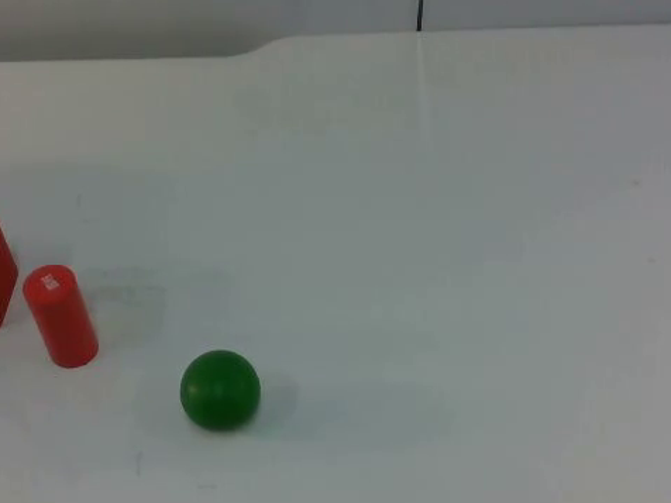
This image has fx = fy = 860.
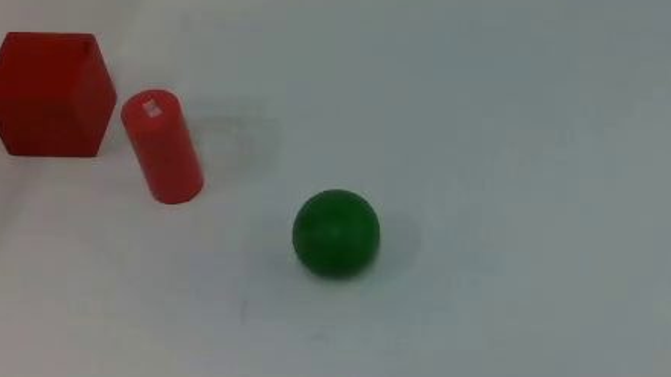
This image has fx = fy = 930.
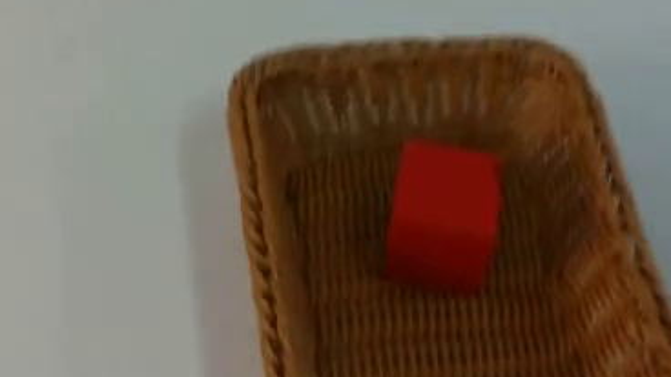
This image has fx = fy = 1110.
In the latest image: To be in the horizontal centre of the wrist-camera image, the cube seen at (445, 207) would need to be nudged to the left.
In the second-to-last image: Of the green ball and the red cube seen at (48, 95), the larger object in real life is the red cube.
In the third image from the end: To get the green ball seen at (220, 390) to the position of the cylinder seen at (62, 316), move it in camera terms 88 millimeters to the left, 40 millimeters up and 23 millimeters forward.
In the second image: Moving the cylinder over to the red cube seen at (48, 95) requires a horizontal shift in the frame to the left.
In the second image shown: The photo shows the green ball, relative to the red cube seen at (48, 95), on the right.
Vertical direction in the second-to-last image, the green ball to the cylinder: up.
